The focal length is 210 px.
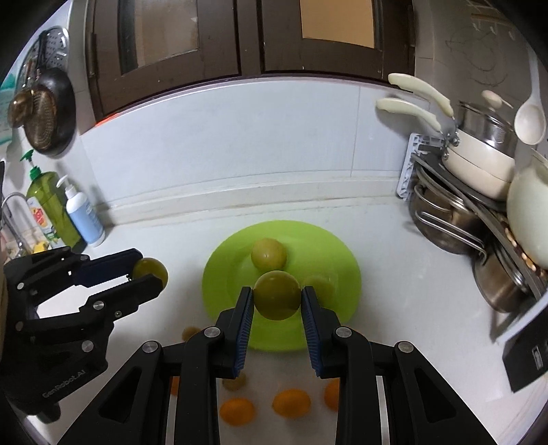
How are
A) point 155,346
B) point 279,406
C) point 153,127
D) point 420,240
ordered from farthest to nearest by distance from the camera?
point 420,240 > point 153,127 > point 279,406 > point 155,346

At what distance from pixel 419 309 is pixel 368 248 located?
0.460 ft

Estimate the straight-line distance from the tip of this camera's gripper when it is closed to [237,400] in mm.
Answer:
143

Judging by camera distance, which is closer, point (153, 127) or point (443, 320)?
point (443, 320)

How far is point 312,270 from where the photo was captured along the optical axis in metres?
0.305

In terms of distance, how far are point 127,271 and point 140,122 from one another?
33.4 centimetres

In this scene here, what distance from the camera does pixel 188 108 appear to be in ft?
0.997

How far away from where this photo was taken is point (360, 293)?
253 mm

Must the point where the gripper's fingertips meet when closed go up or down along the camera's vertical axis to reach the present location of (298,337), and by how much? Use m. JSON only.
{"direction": "down", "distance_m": 0.081}

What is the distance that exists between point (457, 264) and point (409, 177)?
22.0 centimetres

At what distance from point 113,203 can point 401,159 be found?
2.309 ft

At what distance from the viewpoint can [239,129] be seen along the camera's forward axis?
1.138ft

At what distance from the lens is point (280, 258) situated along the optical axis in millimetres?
283

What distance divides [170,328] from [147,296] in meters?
0.173

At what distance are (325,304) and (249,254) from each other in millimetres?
151

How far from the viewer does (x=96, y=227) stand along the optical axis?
0.358 m

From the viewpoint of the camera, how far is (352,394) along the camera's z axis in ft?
0.153

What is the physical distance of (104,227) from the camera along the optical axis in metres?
0.423

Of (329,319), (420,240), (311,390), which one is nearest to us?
(329,319)

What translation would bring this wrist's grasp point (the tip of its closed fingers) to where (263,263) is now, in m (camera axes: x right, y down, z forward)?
(-0.018, 0.001, 0.147)

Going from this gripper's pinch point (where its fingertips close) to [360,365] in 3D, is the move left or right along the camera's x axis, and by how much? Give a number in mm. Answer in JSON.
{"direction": "right", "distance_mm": 28}

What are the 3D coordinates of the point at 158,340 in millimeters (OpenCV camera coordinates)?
(-163, 145, 229)

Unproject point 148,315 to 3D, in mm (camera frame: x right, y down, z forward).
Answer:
(-192, 120, 257)

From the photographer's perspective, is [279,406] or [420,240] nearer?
[279,406]

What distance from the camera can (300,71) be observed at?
32.8cm

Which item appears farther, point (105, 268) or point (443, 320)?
point (443, 320)

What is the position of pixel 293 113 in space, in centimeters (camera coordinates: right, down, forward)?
(2.9, -21.9, 33.6)
